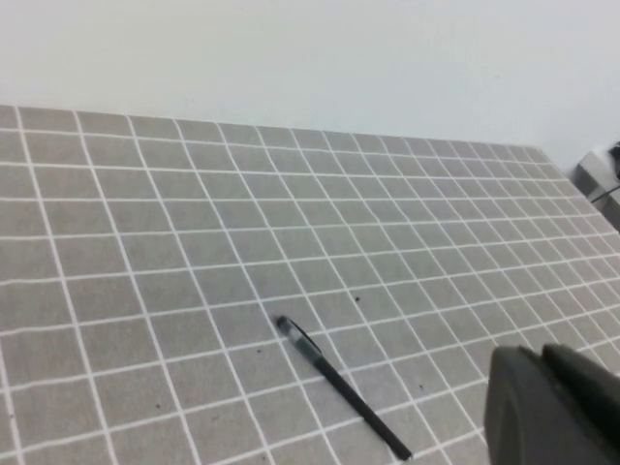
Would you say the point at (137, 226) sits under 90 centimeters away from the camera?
Yes
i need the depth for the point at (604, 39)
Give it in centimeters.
Roughly 87.1 centimeters from the viewpoint.
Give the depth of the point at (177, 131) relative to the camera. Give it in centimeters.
59.4 centimeters or so.
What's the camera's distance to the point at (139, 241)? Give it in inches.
Estimated at 18.6 inches.
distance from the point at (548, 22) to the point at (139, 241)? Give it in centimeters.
roughly 62.4 centimeters
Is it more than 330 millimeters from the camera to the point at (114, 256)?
Yes
